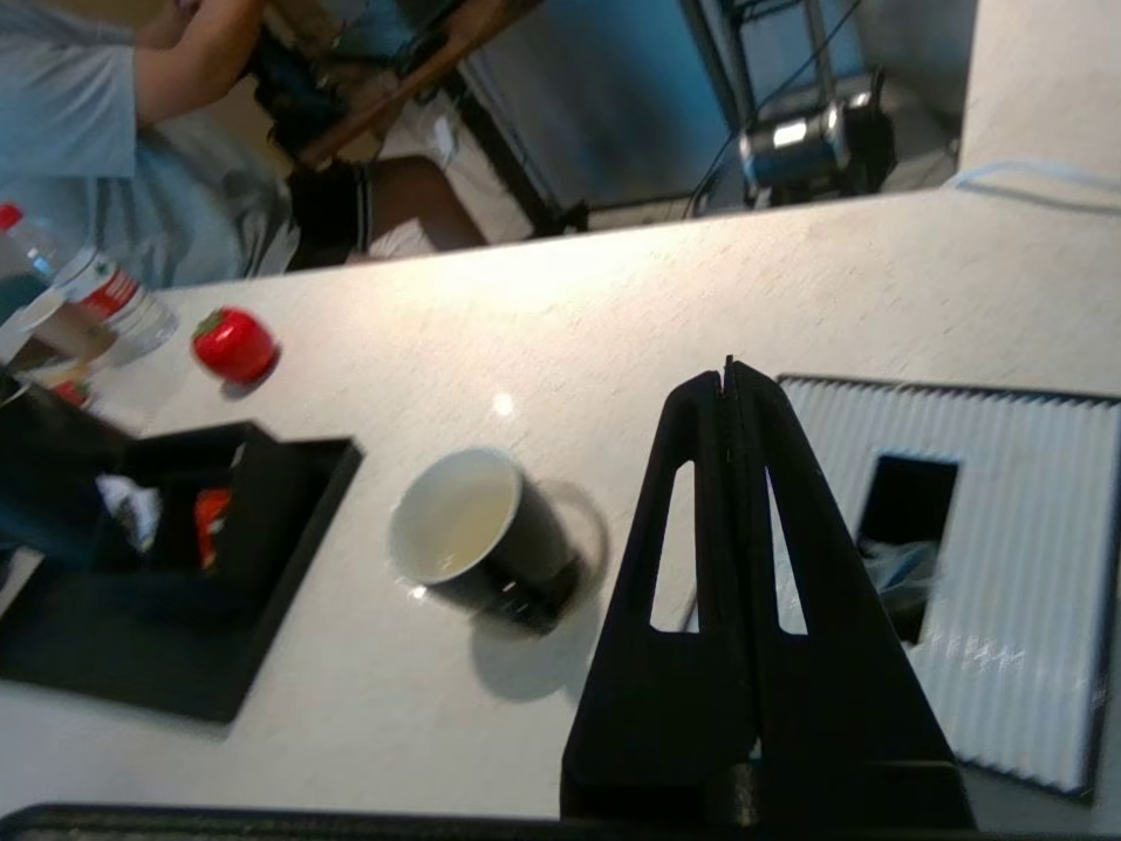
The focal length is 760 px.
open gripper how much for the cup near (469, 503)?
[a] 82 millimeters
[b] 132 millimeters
[a] 82 millimeters
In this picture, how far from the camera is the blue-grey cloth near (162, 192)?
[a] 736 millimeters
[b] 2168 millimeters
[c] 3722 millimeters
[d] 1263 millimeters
[d] 1263 millimeters
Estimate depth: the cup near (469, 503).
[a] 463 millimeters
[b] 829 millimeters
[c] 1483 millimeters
[a] 463 millimeters
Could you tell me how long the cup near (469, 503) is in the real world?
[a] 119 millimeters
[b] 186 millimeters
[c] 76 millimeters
[a] 119 millimeters
